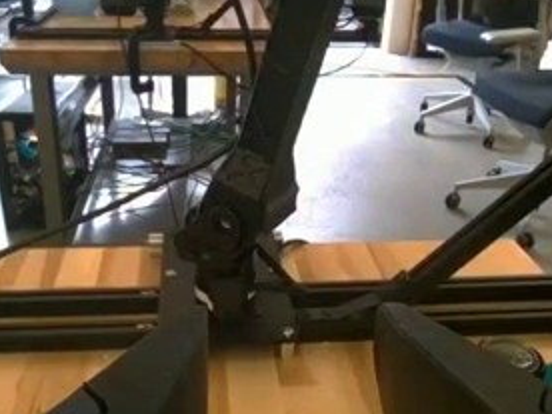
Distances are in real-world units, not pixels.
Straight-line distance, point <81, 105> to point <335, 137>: 1.51 m.
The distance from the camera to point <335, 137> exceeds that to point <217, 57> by 1.77 m.
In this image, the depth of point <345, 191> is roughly 2.87 m.
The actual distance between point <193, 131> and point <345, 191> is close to 0.71 m.
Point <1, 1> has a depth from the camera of 4.02 m.
